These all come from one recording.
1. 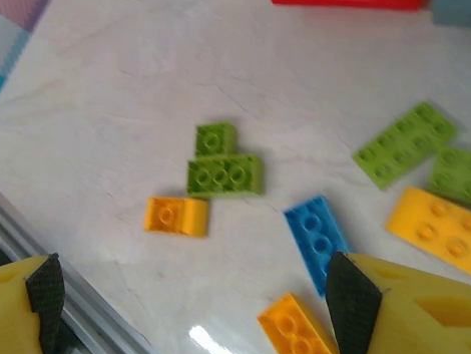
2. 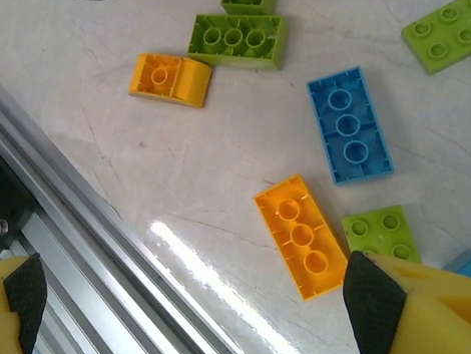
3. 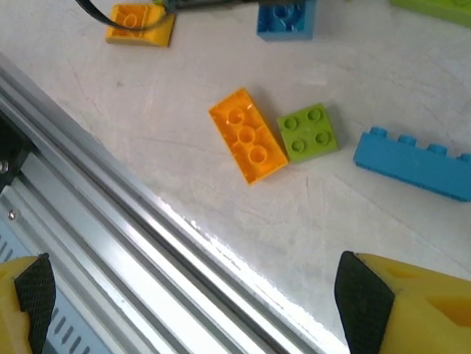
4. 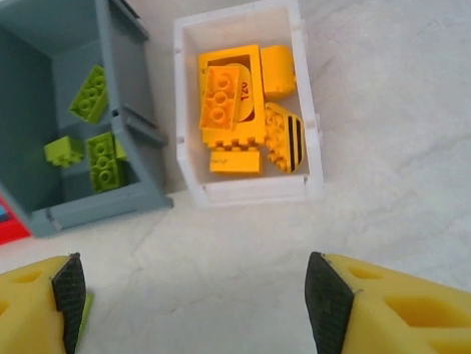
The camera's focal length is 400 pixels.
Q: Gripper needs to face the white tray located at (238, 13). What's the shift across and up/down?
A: 4 cm right; 0 cm up.
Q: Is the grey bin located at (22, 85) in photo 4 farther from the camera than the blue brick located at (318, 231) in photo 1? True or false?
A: True.
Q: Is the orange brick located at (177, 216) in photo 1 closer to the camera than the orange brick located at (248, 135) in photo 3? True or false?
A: False.
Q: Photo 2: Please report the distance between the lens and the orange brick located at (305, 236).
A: Around 22 cm.
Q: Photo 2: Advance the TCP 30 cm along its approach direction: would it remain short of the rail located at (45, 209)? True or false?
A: False.
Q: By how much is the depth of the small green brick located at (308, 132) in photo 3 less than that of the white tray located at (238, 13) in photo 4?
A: 11 cm.
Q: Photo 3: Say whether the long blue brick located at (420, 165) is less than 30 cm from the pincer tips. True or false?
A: True.
